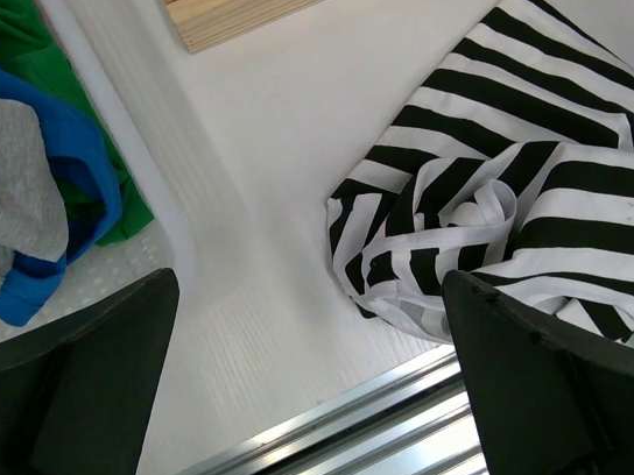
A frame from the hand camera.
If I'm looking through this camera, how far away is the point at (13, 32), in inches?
12.0 in

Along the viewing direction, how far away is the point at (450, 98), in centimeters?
36.7 cm

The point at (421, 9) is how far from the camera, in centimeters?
38.1 cm

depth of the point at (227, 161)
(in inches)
14.6 in

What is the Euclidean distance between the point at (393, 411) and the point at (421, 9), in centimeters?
33.4 cm

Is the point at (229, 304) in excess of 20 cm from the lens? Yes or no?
yes

